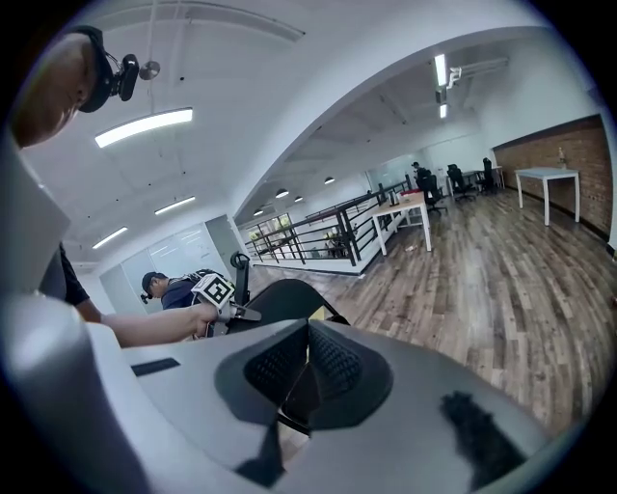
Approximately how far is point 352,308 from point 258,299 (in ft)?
4.21

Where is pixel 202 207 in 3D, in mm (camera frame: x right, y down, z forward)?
(-3720, -1356, 4162)

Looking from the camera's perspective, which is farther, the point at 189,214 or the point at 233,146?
the point at 189,214

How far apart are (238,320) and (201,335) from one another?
107 mm

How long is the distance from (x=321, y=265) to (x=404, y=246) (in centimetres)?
152.2

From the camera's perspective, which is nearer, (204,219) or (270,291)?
(270,291)

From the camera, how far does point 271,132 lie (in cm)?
205.0

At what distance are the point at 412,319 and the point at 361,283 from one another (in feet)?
2.85

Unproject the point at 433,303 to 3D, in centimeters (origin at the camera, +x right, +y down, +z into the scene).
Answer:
(107.7, 49.6, 102.0)

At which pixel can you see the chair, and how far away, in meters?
(290,298), 0.506 meters

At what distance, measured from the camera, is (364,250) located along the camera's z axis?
8.246 ft

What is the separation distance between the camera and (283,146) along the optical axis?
196.3 cm

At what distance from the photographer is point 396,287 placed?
57.61 inches

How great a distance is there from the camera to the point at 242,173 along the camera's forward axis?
130.08 inches

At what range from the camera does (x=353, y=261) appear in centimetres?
211.8

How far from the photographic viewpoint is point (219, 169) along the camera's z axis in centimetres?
367.6

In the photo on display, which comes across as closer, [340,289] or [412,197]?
[340,289]

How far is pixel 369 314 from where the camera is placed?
50.35 inches
